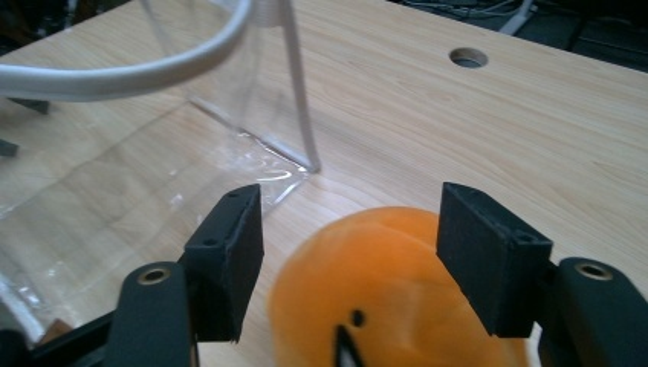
Pixel (477, 68) and pixel (428, 123) differ in depth, and the closer of them is pixel (428, 123).
Pixel (55, 280) and pixel (621, 103) differ in depth, and the closer of them is pixel (55, 280).
Pixel (361, 28) and pixel (234, 84) differ in depth, and the closer of them is pixel (234, 84).
